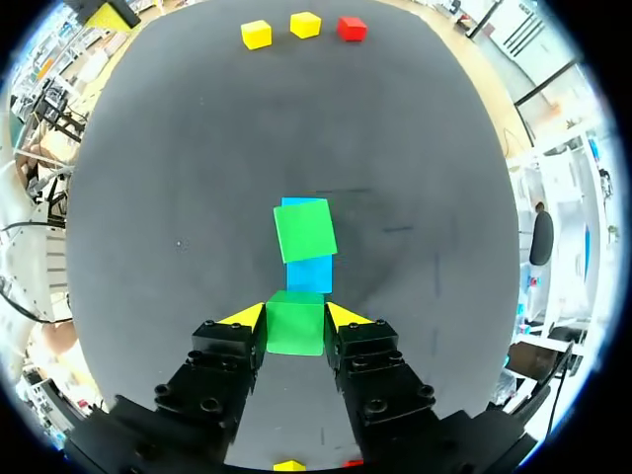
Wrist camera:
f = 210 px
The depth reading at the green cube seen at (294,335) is 0.101m.
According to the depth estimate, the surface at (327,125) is 0.179m from the camera.
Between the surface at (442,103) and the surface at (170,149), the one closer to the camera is the surface at (170,149).
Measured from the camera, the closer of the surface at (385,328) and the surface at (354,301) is the surface at (385,328).
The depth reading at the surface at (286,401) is 0.151m.
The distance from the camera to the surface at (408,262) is 0.172m.
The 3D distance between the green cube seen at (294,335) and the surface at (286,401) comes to 0.121m.
